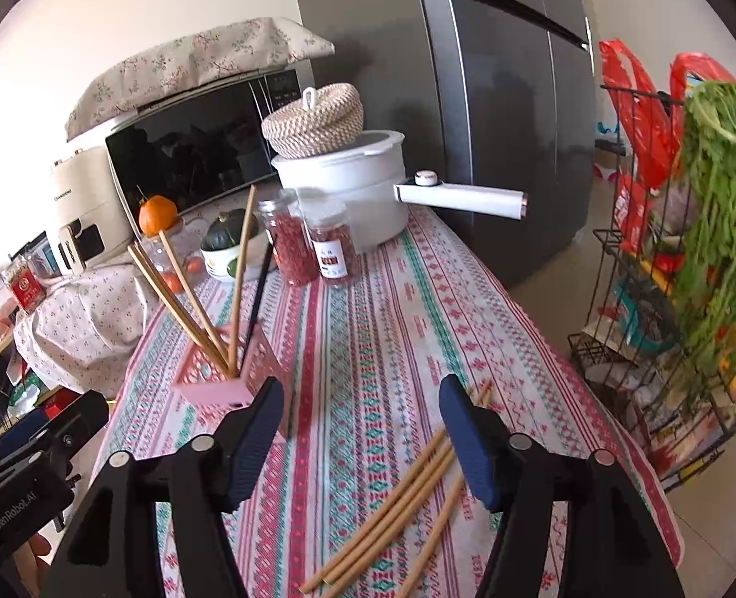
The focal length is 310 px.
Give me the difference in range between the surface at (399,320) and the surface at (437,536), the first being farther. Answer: The surface at (399,320) is 21.5 centimetres farther back.
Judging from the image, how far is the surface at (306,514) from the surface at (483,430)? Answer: 20.9 centimetres or so.
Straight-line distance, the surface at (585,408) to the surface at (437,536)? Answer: It's about 18.3 centimetres.
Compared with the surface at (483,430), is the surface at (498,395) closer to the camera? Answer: No.
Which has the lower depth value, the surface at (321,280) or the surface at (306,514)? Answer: The surface at (306,514) is nearer the lens.
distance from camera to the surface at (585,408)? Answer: 22.8 centimetres, roughly.
